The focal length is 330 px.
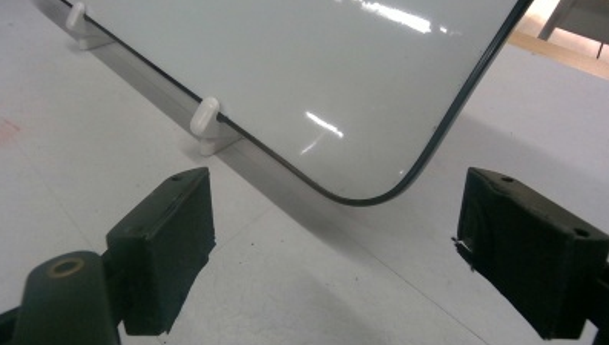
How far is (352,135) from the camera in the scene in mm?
151

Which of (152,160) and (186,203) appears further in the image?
(152,160)

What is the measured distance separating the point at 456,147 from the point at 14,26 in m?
0.38

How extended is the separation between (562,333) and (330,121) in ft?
0.37

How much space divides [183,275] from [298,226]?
0.10m

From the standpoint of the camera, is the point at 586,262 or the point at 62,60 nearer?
the point at 586,262

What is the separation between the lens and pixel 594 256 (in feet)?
0.21

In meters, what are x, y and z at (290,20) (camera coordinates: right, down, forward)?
(-0.007, -0.077, 0.167)

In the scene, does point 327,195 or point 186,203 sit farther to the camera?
point 327,195

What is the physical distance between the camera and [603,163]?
22.3cm

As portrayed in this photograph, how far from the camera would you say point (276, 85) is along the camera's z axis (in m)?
0.17

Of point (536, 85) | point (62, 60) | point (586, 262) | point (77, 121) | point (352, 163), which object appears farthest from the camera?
point (536, 85)

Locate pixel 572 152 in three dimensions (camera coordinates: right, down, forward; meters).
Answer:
(0.186, -0.014, 0.228)

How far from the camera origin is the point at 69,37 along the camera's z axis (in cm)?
28.7

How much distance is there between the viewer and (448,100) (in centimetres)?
13.3

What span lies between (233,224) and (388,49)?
113 mm

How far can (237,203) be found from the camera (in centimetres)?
18.3

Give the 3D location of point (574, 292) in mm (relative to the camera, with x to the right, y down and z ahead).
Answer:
(54, 24, 67)

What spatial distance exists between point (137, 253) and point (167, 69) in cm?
17.3

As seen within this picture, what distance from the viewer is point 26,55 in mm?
263

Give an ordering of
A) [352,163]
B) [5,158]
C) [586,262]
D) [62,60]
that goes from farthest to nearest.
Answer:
[62,60], [5,158], [352,163], [586,262]

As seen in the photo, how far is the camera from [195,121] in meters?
0.19

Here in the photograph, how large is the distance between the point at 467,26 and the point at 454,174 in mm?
102
